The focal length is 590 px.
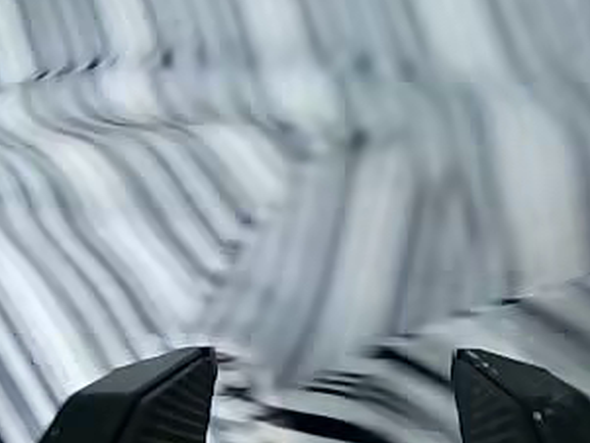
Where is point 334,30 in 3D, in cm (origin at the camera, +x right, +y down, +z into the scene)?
(1.0, -4.3, 14.9)

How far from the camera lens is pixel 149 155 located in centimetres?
16.5

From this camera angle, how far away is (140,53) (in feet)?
0.565

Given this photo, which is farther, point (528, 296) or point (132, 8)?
point (132, 8)

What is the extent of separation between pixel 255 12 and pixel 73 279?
8.5 centimetres

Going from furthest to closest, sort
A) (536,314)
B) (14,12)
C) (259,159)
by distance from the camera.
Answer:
(14,12)
(259,159)
(536,314)

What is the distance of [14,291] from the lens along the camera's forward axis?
17.7 cm

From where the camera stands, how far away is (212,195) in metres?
0.154

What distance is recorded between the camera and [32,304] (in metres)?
0.173

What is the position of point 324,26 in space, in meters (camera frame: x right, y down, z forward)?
(0.007, -0.044, 0.150)

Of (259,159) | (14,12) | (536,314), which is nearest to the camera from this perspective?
(536,314)

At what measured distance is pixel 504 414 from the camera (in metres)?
0.069

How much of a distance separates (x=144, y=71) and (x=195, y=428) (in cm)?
11.0

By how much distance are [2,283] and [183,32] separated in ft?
0.285

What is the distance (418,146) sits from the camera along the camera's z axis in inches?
5.22

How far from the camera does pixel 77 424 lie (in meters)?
0.068

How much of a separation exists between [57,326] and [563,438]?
14.4 centimetres

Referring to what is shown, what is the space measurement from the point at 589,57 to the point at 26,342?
0.158 meters

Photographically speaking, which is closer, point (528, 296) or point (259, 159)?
point (528, 296)

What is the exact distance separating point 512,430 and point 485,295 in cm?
5.4

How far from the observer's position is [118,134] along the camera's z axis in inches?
6.70

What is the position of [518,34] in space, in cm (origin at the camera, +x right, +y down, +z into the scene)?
(4.7, -3.8, 13.0)

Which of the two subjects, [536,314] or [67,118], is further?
[67,118]
